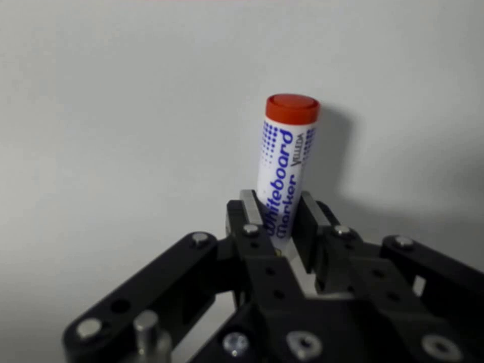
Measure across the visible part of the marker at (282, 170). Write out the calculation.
Real size ~ 1.8 cm
Endpoints: (258, 167), (302, 173)
Size in the image = sqrt((302 - 258)**2 + (173 - 167)**2) = 44 px
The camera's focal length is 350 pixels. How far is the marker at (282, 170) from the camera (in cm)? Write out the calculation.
Depth = focal length * real size / size in the image = 350 * 1.8 / 44 = 14.3 cm
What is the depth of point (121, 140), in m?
0.170
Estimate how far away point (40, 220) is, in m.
0.203
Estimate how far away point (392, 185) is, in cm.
18.2
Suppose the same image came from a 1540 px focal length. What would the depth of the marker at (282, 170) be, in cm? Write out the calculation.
Depth = focal length * real size / size in the image = 1540 * 1.8 / 44 = 63.0 cm
